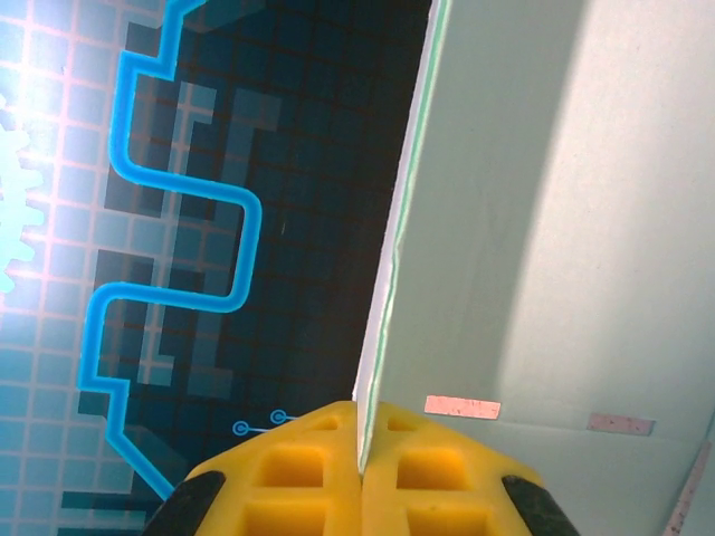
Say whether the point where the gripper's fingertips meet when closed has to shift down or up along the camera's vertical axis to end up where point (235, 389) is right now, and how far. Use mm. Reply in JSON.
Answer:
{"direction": "down", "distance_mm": 99}

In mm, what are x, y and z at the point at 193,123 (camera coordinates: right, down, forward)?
(-160, -141, 424)

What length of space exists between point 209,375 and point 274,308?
101 mm

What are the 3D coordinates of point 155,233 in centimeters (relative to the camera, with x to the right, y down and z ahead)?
(-20.2, -3.4, 43.5)

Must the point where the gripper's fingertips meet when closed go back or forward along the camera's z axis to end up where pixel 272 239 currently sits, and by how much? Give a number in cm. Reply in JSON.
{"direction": "forward", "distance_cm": 36.4}

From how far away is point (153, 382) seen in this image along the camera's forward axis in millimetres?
459

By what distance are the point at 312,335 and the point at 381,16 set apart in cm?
34.2

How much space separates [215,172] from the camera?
0.43 meters

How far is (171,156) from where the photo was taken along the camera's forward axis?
1.396 feet

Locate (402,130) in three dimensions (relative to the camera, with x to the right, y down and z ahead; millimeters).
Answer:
(48, -146, 462)

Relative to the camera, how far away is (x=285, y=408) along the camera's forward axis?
19.32 inches

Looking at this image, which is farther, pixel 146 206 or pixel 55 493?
pixel 55 493

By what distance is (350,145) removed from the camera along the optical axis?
0.46 m

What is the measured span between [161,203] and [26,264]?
0.14m

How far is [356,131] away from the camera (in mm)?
454

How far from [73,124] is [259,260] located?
21.5 cm

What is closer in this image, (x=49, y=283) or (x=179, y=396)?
(x=49, y=283)

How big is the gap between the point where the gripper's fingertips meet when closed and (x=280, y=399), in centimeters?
42.0

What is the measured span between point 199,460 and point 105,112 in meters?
0.38

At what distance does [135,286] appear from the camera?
0.44m

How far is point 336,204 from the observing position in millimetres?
463

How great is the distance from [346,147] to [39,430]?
432mm

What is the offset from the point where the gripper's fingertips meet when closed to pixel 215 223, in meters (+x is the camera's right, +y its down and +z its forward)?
(-0.147, -0.079, 0.351)

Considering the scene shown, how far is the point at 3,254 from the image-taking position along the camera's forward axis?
0.41 metres
